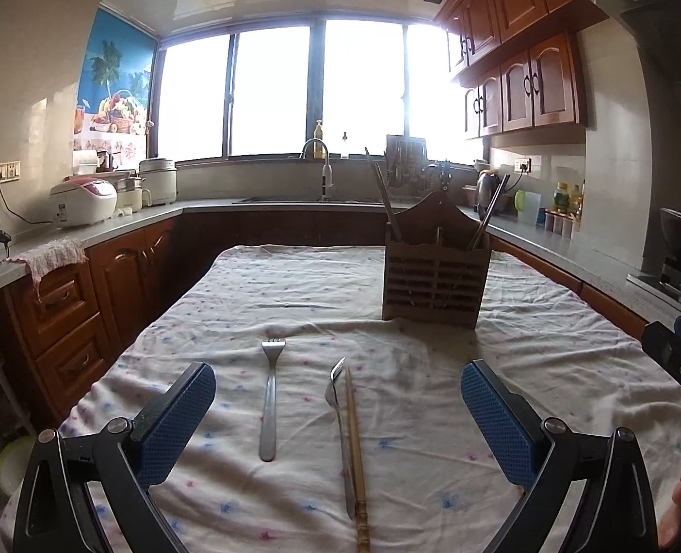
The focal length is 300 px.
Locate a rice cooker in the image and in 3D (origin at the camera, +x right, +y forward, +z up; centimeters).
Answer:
(83,199), at (-107.0, 87.6, 32.3)

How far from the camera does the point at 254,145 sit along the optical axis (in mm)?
2007

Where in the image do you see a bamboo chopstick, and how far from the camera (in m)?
[357,463], 0.193 m

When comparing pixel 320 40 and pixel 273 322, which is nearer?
pixel 273 322

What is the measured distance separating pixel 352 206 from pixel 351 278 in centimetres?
89.2

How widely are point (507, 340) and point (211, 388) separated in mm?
386

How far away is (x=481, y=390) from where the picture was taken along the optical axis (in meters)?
0.092

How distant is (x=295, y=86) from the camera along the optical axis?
1865mm

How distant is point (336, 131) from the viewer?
1928 mm

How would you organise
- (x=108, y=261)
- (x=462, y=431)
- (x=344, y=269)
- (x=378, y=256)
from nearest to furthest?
(x=462, y=431) < (x=344, y=269) < (x=378, y=256) < (x=108, y=261)

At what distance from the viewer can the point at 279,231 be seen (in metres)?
1.442

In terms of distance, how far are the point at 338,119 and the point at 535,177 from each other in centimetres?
137.4

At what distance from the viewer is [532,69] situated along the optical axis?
0.900 meters

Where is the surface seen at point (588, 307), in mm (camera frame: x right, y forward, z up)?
(499, 446, -62)

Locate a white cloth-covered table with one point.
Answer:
(535,346)

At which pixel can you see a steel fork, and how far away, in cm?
(268, 395), 26.4 cm

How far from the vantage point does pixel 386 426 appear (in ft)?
0.764

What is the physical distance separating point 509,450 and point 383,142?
2180 mm

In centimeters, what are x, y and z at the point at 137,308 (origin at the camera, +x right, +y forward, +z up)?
(-85.1, 104.2, -13.2)

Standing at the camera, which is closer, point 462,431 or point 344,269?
point 462,431

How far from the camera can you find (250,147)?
201.2 centimetres
